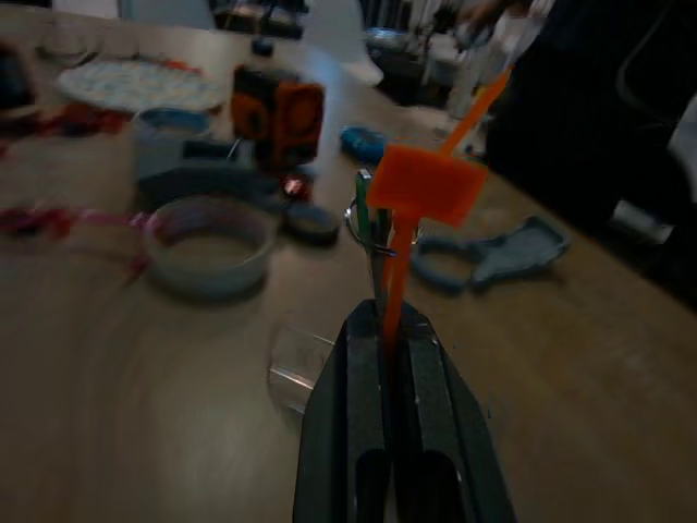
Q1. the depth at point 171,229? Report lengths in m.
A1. roughly 0.319 meters

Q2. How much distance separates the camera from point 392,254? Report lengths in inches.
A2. roughly 3.8 inches

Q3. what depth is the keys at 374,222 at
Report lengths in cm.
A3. roughly 10.4 centimeters

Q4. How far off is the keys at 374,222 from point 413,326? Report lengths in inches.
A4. roughly 1.1 inches

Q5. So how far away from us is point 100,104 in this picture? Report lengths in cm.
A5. roughly 48.7 centimeters

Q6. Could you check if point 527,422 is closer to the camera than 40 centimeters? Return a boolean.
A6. true

